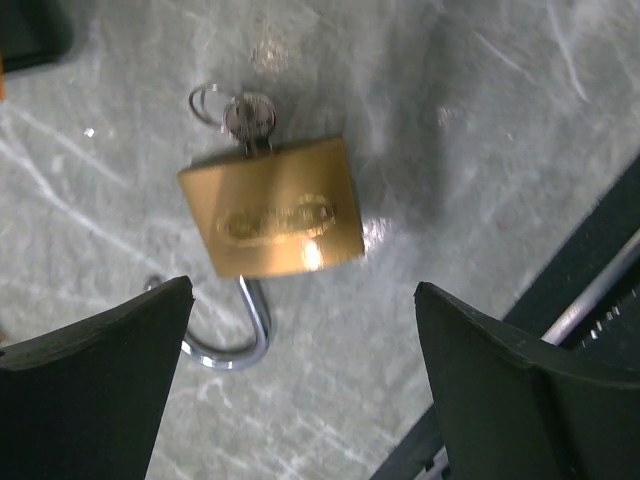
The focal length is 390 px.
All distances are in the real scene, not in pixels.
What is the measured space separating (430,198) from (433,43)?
59 mm

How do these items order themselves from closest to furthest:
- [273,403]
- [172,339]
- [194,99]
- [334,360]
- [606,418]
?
[606,418] < [172,339] < [194,99] < [334,360] < [273,403]

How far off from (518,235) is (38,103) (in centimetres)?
20.7

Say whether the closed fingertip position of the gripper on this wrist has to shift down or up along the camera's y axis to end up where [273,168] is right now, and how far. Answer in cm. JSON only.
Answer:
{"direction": "up", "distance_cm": 4.5}

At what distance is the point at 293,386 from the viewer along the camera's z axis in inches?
8.79

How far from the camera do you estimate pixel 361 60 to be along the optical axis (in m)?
0.14

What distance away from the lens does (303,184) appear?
147 mm

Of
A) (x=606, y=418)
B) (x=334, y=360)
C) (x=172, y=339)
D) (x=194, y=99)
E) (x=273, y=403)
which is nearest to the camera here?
(x=606, y=418)

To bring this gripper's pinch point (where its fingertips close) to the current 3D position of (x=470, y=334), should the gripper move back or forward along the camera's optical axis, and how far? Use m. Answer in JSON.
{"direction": "back", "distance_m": 0.055}

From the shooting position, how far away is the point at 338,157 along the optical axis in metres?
0.14

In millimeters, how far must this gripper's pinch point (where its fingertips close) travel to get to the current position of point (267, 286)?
46

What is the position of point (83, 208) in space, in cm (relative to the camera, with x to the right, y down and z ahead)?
(-10.7, -1.6, 17.7)

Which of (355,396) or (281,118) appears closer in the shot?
(281,118)

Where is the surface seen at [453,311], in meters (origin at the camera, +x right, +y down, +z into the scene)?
(0.037, 0.019, 0.108)

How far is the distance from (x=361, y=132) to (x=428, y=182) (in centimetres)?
3.5

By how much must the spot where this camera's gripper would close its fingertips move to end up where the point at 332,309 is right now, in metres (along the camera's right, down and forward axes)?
(0.013, 0.016, 0.045)

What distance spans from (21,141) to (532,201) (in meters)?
0.22

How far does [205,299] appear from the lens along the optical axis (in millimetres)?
197

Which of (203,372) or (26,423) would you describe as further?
(203,372)

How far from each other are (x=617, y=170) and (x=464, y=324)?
0.11 metres

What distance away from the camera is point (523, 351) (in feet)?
0.27

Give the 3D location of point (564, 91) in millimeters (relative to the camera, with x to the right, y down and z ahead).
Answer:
(89, -55, 140)

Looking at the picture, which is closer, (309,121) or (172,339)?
(172,339)

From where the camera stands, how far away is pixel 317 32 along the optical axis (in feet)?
0.45

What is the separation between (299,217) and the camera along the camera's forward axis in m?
0.15

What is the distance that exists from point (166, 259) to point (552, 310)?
7.40 inches

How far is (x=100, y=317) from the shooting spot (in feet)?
0.33
